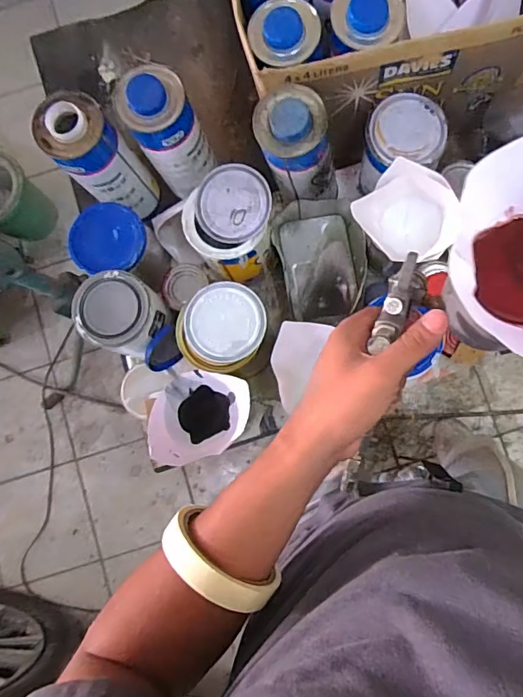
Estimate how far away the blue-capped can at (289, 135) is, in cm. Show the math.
Endpoints: (285, 86), (300, 200)
Real span ≈ 14.9 cm
Span in the image = √((300 − 285)² + (200 − 86)²) = 115 px
Focal length ≈ 470 px
Distance from the camera = focal length × real span ÷ span in the image = 470 × 14.9 ÷ 115 = 60.9 cm
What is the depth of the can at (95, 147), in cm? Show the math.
Endpoints: (43, 100), (155, 212)
Real span ≈ 21.0 cm
Span in the image = √((155 − 43)² + (212 − 100)²) = 158 px
Distance from the camera = focal length × real span ÷ span in the image = 470 × 21.0 ÷ 158 = 62.5 cm
